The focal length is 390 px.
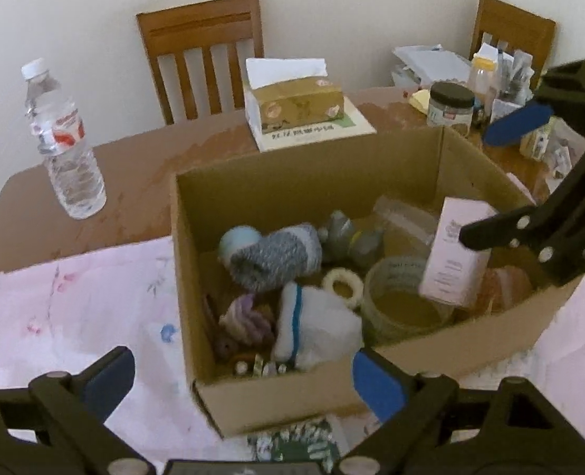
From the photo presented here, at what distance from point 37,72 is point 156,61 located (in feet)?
2.720

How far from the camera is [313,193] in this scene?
39.0 centimetres

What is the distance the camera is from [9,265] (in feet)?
1.335

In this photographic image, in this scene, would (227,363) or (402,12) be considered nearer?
(227,363)

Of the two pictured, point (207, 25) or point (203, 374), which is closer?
point (203, 374)

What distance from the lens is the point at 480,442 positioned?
64 millimetres

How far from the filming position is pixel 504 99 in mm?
519

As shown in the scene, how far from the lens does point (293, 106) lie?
532mm

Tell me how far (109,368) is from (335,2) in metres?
1.360

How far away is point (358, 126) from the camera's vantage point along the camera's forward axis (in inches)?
21.57

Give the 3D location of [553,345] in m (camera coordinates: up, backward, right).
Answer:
(-0.094, -0.299, 0.248)

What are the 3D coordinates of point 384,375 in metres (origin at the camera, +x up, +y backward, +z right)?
(-0.042, -0.115, 0.030)

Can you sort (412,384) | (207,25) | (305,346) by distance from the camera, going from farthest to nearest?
1. (207,25)
2. (305,346)
3. (412,384)

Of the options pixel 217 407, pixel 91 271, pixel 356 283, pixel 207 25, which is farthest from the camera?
pixel 207 25

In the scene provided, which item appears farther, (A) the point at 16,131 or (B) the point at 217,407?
(A) the point at 16,131

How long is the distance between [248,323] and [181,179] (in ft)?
0.467

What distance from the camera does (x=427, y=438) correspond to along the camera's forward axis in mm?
71

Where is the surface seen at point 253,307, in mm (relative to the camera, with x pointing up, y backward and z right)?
(-53, -299, -30)

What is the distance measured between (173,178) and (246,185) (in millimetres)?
70

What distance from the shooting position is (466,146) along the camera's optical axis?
0.353 meters

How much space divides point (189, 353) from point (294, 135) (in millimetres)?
403

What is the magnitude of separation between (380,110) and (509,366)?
478mm

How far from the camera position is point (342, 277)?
35.6 centimetres
